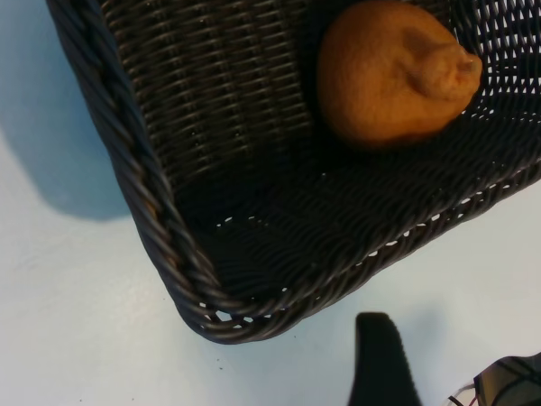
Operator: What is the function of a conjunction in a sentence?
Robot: A conjunction joins words, phrases or clauses together.
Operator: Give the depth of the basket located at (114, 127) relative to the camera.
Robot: 12.4 cm
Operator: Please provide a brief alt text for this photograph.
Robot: Orange fruit-like item in a dark woven basket
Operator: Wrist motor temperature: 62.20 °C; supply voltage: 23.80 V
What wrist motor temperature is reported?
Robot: 62.20 °C
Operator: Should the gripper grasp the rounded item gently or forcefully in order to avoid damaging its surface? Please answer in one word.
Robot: Gently
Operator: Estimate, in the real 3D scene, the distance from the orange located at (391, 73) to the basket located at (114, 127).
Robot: 10.7 cm
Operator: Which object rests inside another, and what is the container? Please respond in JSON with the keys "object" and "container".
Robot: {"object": "orange fruit-like item", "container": "dark woven basket"}
